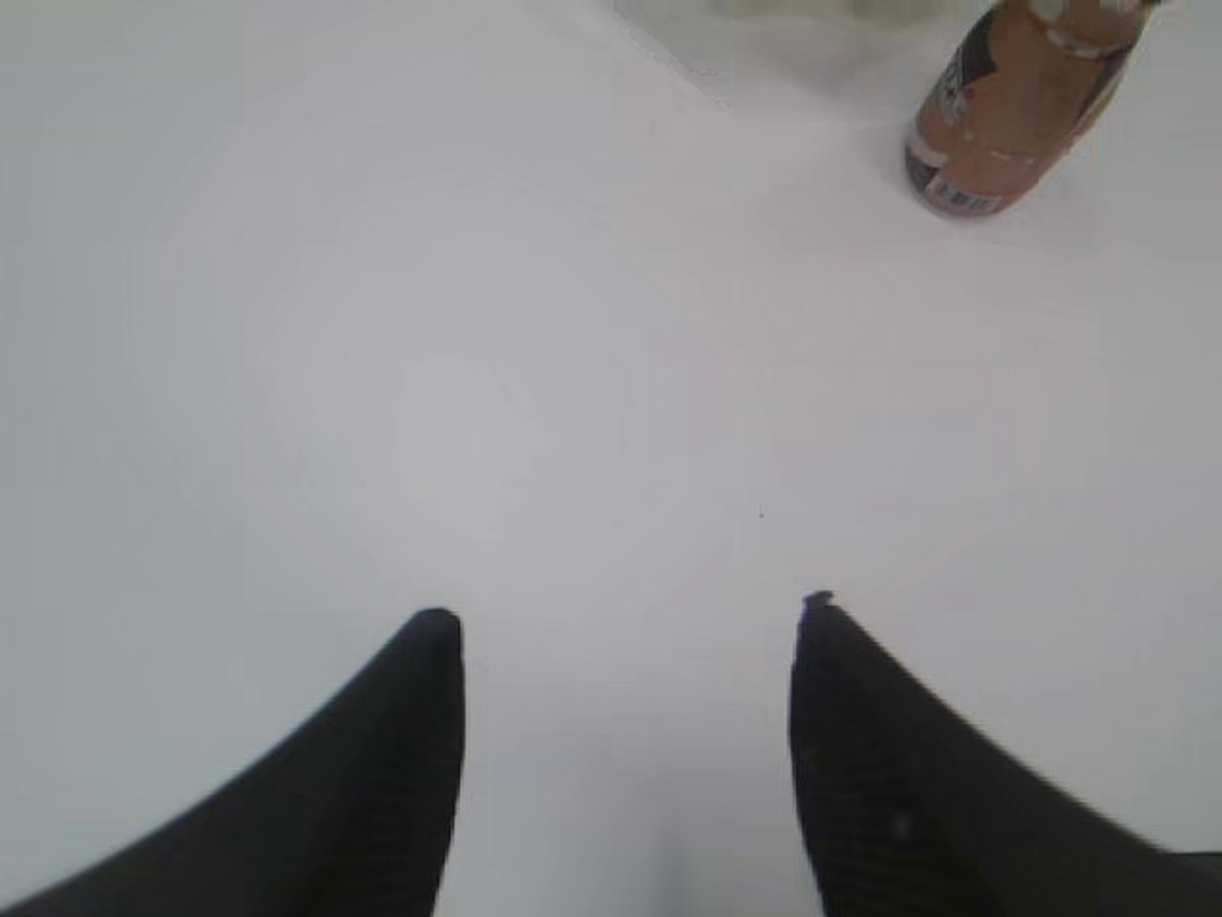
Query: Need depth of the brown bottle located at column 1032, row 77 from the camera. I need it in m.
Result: Around 0.321 m
